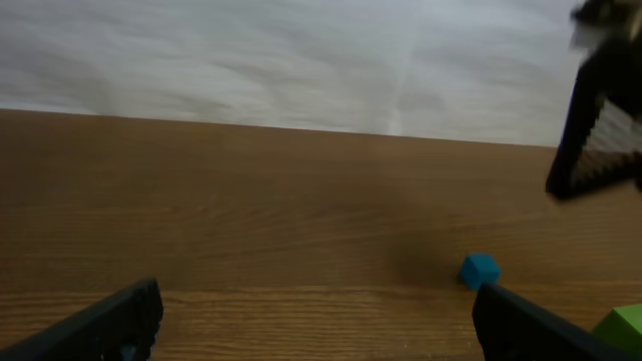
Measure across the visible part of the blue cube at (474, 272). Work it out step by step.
Actual size ≈ 3.7 cm
Edges: (464, 280), (493, 260)
Size in pixels = √((493 - 464)² + (280 - 260)²) = 35 px
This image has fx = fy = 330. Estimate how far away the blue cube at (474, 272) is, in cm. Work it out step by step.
Distance = focal length × actual size / size in pixels = 330 × 3.7 / 35 = 34.9 cm
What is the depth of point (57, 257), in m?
0.309
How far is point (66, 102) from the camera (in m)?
0.557
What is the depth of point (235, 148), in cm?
54.0
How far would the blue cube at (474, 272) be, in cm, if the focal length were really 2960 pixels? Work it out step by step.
Distance = focal length × actual size / size in pixels = 2960 × 3.7 / 35 = 312.9 cm
